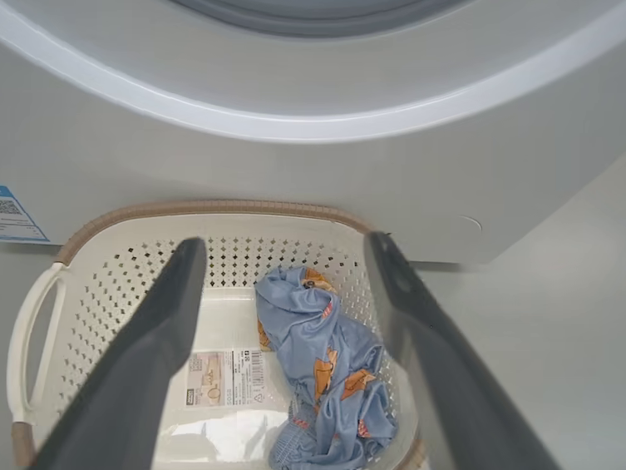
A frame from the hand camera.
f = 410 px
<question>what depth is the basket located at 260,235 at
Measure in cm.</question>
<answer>38.7 cm</answer>
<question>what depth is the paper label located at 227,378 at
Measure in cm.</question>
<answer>39.9 cm</answer>
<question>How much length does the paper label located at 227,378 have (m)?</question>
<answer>0.075 m</answer>
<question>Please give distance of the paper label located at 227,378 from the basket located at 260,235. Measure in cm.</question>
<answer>14.7 cm</answer>
